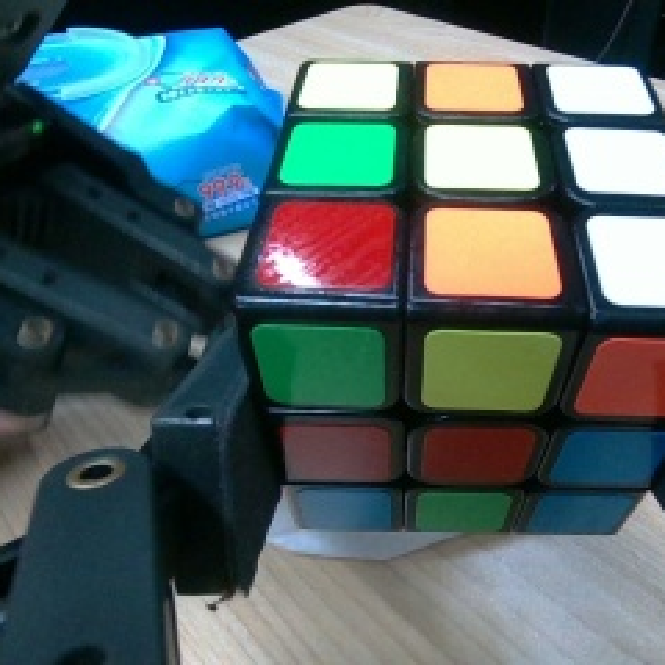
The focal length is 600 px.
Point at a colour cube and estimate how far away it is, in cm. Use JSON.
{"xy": [497, 311], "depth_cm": 6.4}
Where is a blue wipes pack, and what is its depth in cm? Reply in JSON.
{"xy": [167, 90], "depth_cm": 26.8}
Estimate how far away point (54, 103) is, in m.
0.136
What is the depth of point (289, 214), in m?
0.072
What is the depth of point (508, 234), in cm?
7.1
